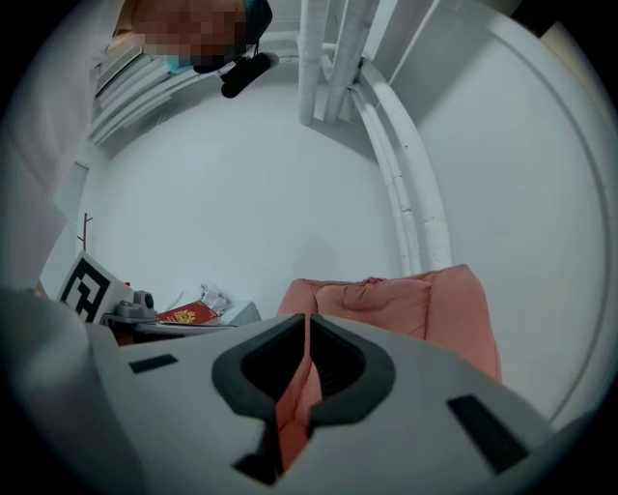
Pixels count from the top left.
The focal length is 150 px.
### Find the armchair. Give the pixel, then the depth in centimetres.
(407, 300), 33.7 cm

